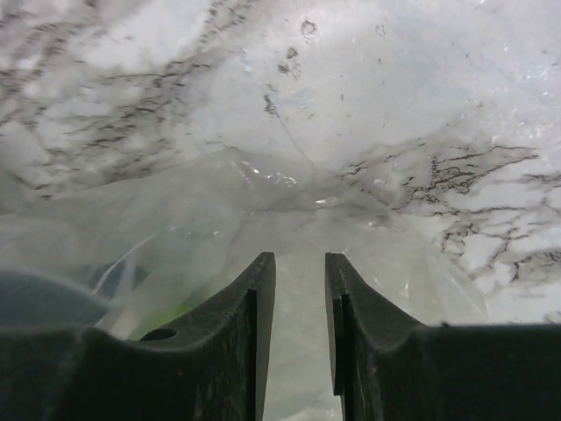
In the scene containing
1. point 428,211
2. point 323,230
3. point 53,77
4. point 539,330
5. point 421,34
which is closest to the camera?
point 539,330

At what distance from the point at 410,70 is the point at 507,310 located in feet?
0.390

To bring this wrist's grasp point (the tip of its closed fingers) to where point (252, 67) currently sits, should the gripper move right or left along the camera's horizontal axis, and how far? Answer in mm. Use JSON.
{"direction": "left", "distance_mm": 20}

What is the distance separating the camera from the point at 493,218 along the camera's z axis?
0.153 meters

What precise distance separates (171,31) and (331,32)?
0.239 ft

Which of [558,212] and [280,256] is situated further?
[280,256]

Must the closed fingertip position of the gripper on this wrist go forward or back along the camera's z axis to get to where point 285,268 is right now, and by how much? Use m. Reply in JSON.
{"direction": "forward", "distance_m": 0.055}

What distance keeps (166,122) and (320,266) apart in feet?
0.346

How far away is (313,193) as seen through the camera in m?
0.180

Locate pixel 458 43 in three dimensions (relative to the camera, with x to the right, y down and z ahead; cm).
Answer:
(6.5, -6.1, 13.2)

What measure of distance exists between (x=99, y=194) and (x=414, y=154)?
0.588ft

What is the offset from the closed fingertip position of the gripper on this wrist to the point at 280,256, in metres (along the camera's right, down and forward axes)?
(-0.008, 0.005, 0.054)

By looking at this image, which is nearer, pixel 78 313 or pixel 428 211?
pixel 428 211

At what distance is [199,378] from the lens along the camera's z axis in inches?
2.16

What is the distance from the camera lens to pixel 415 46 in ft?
0.452

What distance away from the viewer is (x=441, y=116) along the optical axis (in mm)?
144

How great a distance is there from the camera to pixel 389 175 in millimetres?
163

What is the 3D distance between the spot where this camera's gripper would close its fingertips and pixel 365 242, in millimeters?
46

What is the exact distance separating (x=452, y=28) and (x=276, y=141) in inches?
3.34

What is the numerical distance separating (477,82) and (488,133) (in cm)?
2.0

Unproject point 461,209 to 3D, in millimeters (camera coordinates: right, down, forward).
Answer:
(78, -1, 157)

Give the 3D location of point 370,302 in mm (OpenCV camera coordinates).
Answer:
(22, 23, 92)

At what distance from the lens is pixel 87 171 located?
0.228m

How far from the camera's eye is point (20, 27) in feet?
0.662

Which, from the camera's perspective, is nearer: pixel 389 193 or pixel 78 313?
pixel 389 193

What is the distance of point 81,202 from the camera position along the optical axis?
23.8 centimetres

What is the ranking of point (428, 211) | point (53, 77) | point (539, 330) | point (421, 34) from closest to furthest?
point (539, 330)
point (421, 34)
point (428, 211)
point (53, 77)
